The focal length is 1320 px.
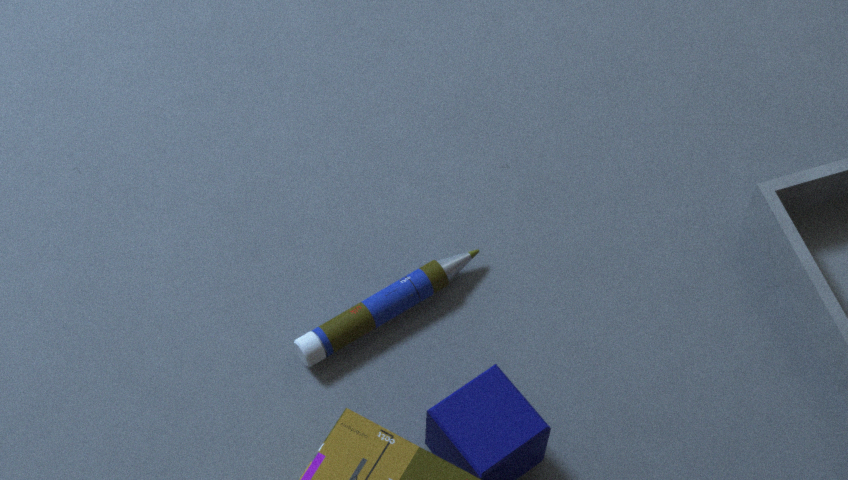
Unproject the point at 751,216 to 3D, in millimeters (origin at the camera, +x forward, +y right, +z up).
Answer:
(685, 169, 12)

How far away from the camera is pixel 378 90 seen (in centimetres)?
73.5

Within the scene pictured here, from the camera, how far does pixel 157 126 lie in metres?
0.719

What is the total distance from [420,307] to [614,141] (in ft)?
0.485

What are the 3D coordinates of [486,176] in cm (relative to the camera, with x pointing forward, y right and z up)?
(70.6, 3.3, 3.4)

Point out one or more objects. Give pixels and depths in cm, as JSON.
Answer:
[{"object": "marker", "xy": [379, 308], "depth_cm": 64.6}]

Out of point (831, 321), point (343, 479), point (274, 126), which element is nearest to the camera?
point (343, 479)

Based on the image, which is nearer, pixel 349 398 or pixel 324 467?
pixel 324 467

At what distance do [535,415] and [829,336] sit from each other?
0.511ft

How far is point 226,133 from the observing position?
0.717 meters

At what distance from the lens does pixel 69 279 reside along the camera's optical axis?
66.8 cm

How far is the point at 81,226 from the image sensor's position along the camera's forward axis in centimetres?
68.5

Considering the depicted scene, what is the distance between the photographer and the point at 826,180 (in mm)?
676

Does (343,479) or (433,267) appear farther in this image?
(433,267)

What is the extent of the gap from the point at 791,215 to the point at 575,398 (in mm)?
158

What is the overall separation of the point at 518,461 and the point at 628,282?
0.127m

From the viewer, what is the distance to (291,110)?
72.6 centimetres

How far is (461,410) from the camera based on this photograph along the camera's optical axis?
59.1 centimetres
